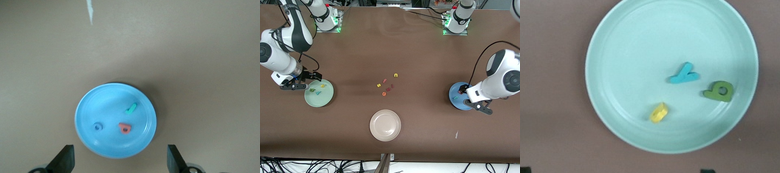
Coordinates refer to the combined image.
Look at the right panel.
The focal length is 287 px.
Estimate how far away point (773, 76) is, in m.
0.353
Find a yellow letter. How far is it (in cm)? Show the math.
Location: (657, 112)
Edge pixels: (651, 121), (666, 106)
Apparent size = √((666 - 651)² + (121 - 106)²) = 21 px
Actual size ≈ 2.6 cm
Distance from the camera = focal length × actual size / apparent size = 287 × 2.6 / 21 = 35.5 cm
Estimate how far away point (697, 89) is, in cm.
35.2
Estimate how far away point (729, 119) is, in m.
0.345
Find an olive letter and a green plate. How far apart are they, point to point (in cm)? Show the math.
Olive letter: pixel (718, 91), depth ≈ 34.6 cm
Green plate: pixel (635, 56), depth ≈ 34.5 cm
Offset in the image plane ≈ 10.8 cm
Depth offset = 34.6 - 34.5 = 0.1 cm
Total distance = √(offset in the image plane² + depth offset²) = √(10.8² + 0.1²) = 10.8 cm
